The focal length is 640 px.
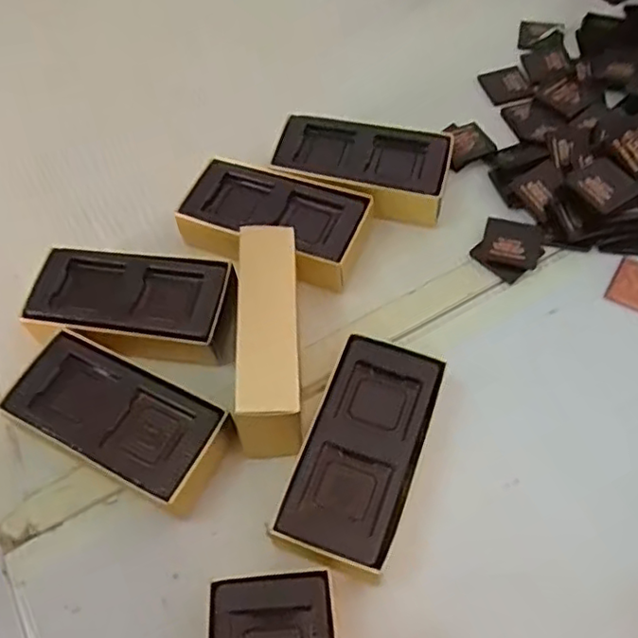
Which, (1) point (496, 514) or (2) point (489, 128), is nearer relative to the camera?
(1) point (496, 514)

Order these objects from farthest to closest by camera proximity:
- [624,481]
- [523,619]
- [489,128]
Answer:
[489,128] → [624,481] → [523,619]

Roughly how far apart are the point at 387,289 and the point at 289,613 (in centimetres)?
19.7

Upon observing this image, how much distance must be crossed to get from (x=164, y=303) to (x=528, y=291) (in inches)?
8.63

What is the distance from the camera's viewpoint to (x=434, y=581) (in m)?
0.309

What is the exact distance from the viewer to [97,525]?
1.092 feet

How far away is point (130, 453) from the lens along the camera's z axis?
32.0cm

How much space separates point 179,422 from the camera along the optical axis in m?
0.329

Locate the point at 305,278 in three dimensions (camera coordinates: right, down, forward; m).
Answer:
(-0.009, -0.025, 0.403)

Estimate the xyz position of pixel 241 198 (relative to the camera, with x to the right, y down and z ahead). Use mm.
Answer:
(-49, -77, 410)

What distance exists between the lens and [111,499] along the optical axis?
33.9 centimetres

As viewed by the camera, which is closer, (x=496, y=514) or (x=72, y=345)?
(x=496, y=514)

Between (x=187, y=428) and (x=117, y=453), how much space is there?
0.119 feet

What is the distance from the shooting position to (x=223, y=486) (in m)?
0.335

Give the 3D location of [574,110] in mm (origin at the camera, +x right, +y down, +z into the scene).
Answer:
(180, -148, 455)

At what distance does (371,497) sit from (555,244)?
20.8 cm

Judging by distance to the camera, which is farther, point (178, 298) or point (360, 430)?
point (178, 298)

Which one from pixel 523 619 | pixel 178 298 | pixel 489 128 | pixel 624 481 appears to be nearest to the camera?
pixel 523 619

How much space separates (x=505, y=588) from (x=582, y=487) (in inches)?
2.65

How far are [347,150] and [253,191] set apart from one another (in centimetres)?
7.1

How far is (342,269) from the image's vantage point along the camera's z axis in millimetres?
403

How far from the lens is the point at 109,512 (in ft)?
1.102

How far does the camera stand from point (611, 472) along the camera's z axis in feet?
1.102
